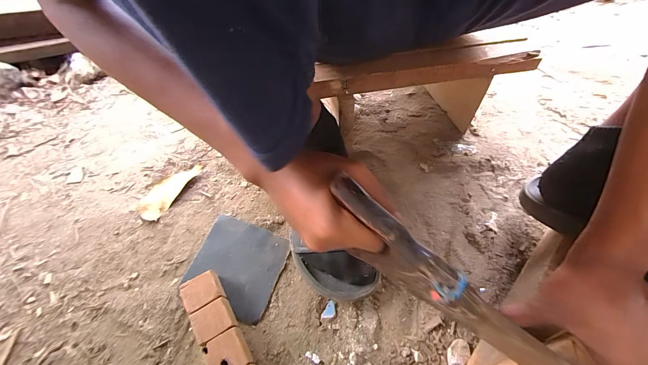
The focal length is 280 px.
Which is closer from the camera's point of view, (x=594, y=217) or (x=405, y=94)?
(x=594, y=217)

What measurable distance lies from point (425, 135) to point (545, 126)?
0.239m

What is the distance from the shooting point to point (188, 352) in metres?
0.316

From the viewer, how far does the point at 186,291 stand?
31.9 centimetres

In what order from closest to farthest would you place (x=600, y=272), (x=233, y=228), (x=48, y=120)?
(x=600, y=272) → (x=233, y=228) → (x=48, y=120)

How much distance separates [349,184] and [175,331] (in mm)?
284

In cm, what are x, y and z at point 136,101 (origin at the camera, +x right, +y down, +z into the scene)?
(-36.0, -15.6, 53.6)

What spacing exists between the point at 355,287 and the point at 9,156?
0.602 metres

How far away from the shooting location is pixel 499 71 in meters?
0.402

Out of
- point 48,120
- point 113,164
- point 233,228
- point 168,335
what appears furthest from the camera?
point 48,120

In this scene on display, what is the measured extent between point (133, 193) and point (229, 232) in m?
0.166

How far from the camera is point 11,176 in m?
0.440

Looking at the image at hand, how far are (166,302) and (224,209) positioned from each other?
13.5 cm

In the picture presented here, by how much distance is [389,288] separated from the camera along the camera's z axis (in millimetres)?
352

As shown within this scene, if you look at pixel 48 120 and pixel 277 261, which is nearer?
pixel 277 261

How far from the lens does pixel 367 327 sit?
1.081 feet

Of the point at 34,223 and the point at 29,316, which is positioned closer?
the point at 29,316

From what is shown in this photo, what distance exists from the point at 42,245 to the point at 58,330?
0.403 ft

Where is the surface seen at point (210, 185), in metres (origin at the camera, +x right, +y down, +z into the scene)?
(-0.174, 0.005, 0.429)

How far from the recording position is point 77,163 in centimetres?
45.7

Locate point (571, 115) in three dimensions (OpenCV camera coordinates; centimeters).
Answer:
(47.5, -12.8, 53.5)

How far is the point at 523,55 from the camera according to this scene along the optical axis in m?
0.393

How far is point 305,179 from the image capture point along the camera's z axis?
0.706 ft
